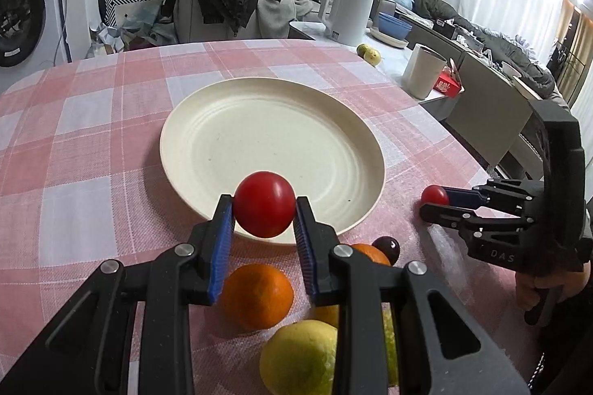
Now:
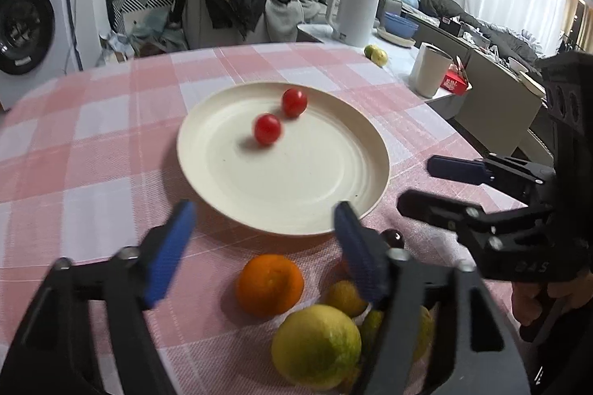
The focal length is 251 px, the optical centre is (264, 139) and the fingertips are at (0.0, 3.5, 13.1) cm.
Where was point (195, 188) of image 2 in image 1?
[177, 188]
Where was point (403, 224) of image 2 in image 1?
[398, 230]
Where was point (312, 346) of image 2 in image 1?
[302, 363]
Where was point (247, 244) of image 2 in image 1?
[232, 251]
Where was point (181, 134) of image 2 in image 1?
[165, 131]
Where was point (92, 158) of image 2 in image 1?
[74, 154]
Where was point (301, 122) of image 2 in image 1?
[292, 120]
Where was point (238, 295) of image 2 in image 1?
[224, 306]
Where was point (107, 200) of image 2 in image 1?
[87, 199]
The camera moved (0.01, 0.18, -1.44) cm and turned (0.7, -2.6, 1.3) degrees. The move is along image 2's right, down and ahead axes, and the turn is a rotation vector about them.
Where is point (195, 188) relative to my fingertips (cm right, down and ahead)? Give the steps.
Match in image 1: (177, 188)
Lens distortion: small
Without the rotation = (177, 188) rotated by (-0.7, 2.6, -1.3) degrees = (191, 192)
Disparity in x = 191 - 195 = -4 px, too small to triangulate
Depth ≈ 19.6 cm
Right of the camera ≈ -5.6 cm
Down from the camera ≈ 4.0 cm
Offset = (right, down, depth) - fingertips = (-5.6, 4.0, 19.6) - (0.0, 3.5, 13.1) = (-5.6, 0.5, 6.5) cm
Between the fingers? no
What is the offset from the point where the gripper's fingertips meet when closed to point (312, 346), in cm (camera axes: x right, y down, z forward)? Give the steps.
Match in image 1: (302, 363)
Lens distortion: too large to triangulate
Depth ≈ 9.7 cm
Right of the camera ≈ 2.6 cm
Down from the camera ≈ 11.0 cm
Offset = (right, down, depth) - fingertips = (2.6, 11.0, 9.7) - (0.0, 3.5, 13.1) = (2.6, 7.5, -3.4) cm
Between the fingers? no
